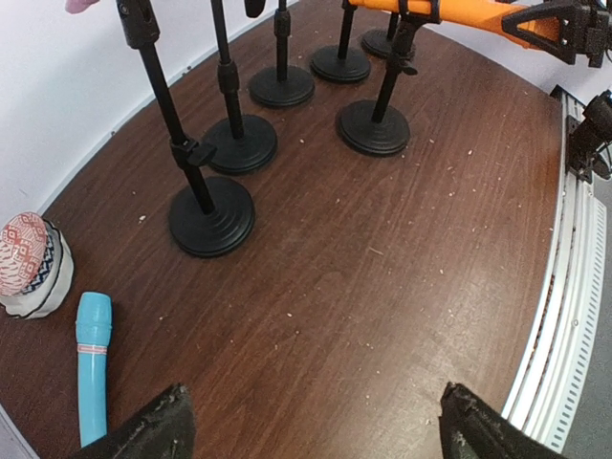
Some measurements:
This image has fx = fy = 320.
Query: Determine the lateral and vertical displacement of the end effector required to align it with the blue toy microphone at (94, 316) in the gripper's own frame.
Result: 25.3 cm left; 11.6 cm down.
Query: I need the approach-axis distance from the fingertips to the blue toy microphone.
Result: 17.2 cm.
